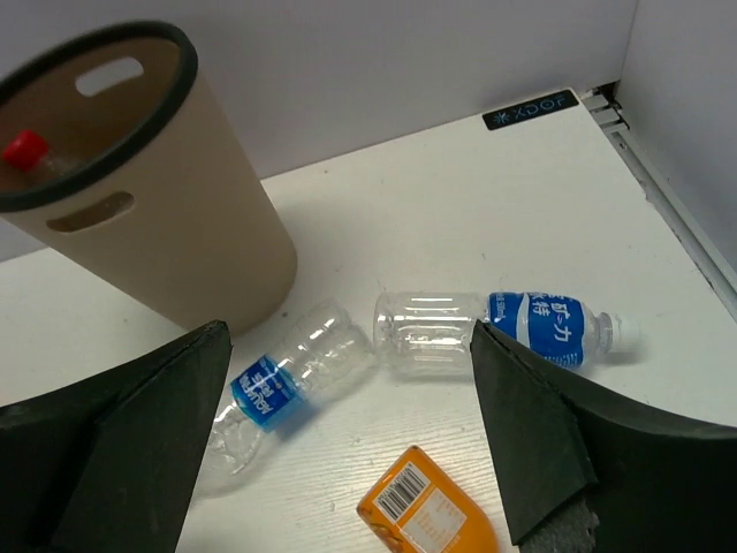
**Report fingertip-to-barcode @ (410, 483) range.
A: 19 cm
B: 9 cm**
A

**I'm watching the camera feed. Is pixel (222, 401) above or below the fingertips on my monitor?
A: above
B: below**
B

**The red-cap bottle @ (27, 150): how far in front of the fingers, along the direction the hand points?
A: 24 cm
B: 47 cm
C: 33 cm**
A

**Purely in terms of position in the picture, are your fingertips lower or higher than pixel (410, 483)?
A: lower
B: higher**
B

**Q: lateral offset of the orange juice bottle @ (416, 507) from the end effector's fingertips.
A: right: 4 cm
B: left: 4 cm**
A

